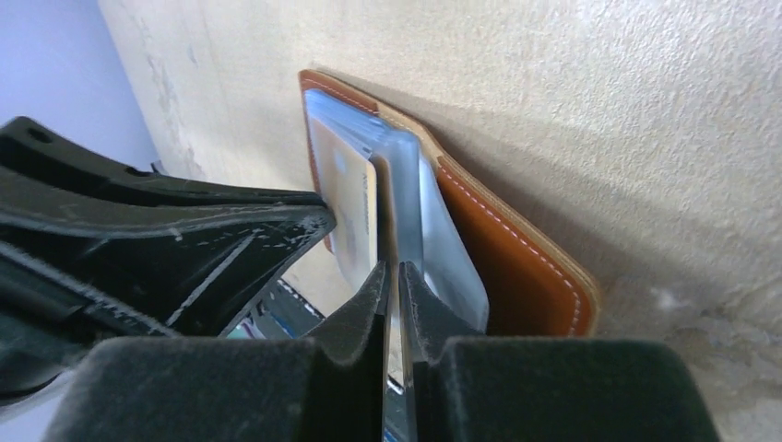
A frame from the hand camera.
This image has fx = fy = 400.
Operator: Suppose the left side of the image were blacked out. Would the part of the leather cover at <541, 287> be hidden?
Robot: No.
Operator: Which way should the camera turn, right or left, for the leather cover at <541, 287> to still be visible after whatever is at the centre of the current view has left the frame?
Robot: Right.
